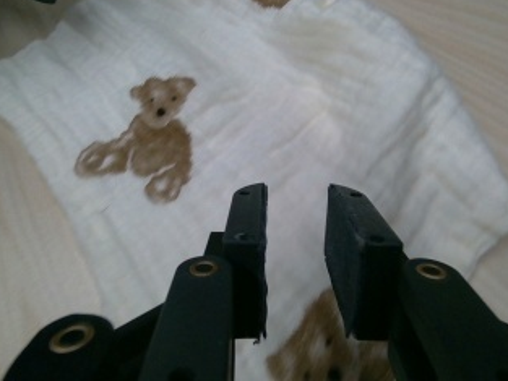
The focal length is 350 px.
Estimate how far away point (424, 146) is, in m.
0.17
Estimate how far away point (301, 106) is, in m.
0.19
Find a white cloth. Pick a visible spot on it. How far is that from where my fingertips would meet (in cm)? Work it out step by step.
Where the fingertips would meet: pixel (288, 206), depth ~ 11.2 cm
White cloth: pixel (322, 106), depth ~ 19.2 cm
Forward = object depth - fingertip depth = 19.2 - 11.2 = 8.0 cm
Right of the fingertips ~ 2.4 cm
Down from the fingertips ~ -5.0 cm
Total distance = sqrt(forward**2 + right**2 + down**2) = sqrt(8.0**2 + 2.4**2 + (-5.0)**2) = 9.7 cm
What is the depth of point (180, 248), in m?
0.16
